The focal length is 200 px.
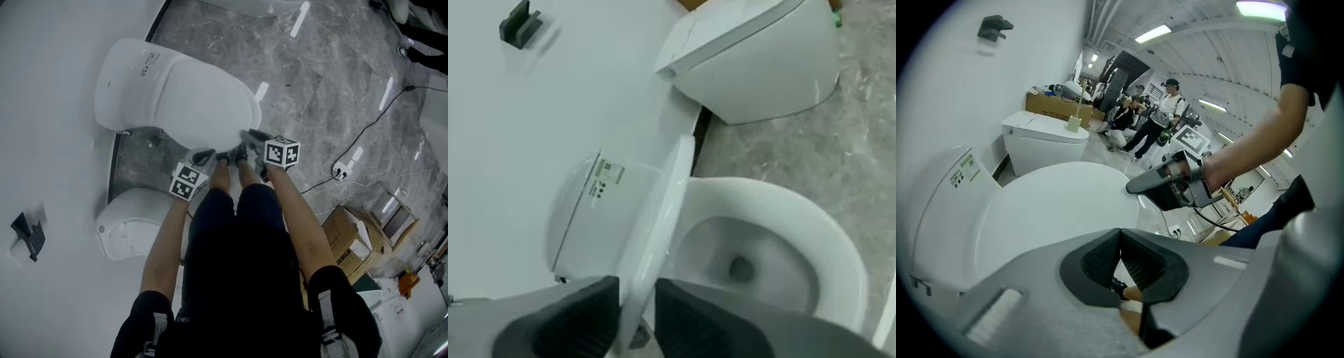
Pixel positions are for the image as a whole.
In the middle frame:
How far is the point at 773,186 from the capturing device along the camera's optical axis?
325 mm

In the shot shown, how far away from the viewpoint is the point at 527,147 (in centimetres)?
64.2

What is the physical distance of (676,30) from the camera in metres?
0.864

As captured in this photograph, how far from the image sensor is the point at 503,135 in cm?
58.5

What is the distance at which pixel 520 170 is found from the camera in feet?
2.068

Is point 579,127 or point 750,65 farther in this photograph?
point 579,127

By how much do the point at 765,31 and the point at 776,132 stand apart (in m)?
0.463

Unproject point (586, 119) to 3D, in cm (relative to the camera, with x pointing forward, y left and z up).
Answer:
(78.4, 35.4, 25.5)

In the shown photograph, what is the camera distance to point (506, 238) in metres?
0.599

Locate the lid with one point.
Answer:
(657, 211)

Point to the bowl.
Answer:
(773,252)

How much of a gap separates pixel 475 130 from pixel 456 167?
0.155 meters

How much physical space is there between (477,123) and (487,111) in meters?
0.061

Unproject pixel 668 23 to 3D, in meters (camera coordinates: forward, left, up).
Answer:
(1.043, -0.009, 0.923)

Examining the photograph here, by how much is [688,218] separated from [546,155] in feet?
1.960

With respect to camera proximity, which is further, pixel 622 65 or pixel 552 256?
pixel 622 65

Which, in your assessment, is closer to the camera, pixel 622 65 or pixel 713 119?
pixel 622 65

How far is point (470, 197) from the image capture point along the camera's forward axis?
20.28 inches

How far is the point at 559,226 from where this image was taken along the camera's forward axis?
47.3 centimetres
